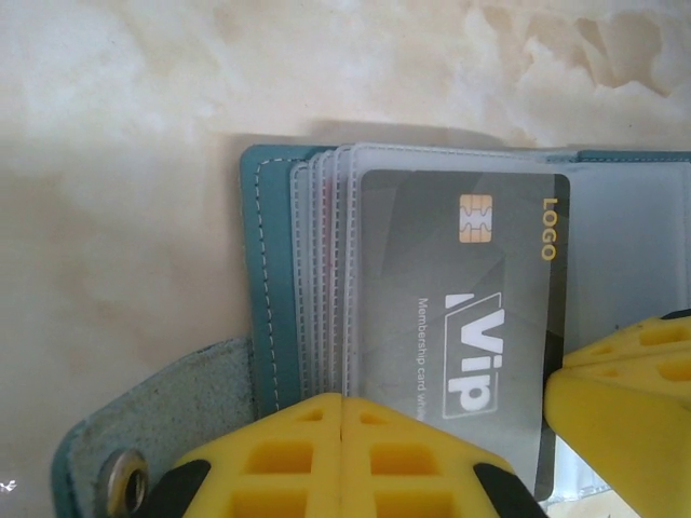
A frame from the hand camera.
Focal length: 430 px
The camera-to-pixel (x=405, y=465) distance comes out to 7 cm.
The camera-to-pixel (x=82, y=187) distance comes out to 8 cm.
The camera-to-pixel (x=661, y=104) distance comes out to 15 cm.
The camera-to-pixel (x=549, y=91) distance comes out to 13 cm.
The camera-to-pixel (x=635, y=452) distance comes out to 9 cm.
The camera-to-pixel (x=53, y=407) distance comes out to 8 cm.
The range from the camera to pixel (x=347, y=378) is 9 cm.
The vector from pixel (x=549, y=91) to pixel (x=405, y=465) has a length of 11 cm.
